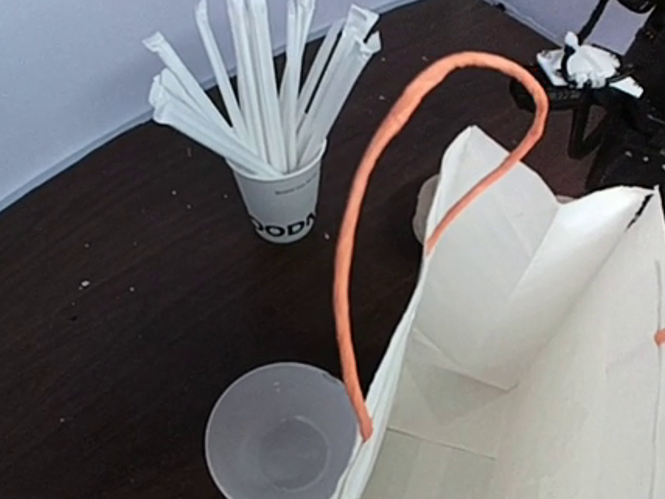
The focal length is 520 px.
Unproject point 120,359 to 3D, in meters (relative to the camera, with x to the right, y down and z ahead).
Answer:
(-0.196, 0.099, 0.446)

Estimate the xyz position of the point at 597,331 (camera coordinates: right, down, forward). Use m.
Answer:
(0.137, 0.041, 0.243)

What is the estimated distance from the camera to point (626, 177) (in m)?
0.383

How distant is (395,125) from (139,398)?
381 millimetres

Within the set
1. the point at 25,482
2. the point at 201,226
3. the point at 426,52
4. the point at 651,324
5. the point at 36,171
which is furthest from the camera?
the point at 426,52

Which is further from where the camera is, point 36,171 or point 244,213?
point 36,171

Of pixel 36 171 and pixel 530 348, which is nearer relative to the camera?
pixel 530 348

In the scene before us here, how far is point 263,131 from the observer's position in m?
0.455

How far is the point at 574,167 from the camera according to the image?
577 mm

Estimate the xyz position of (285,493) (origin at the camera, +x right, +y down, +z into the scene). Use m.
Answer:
(-0.037, 0.184, 0.365)

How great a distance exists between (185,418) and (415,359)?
204 millimetres

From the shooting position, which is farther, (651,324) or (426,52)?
(426,52)

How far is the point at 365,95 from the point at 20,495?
0.585 metres

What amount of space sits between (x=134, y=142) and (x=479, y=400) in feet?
1.601

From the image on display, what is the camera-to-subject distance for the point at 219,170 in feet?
1.878

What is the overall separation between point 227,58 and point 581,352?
0.601 meters

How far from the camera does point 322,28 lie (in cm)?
75.0

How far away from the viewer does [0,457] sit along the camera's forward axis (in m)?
0.388

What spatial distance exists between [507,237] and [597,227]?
4.5cm

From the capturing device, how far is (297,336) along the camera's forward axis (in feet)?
1.505

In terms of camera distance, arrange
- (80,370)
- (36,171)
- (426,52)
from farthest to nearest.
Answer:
1. (426,52)
2. (36,171)
3. (80,370)

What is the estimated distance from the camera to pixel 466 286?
0.300 m

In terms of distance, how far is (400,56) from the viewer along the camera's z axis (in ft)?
2.278
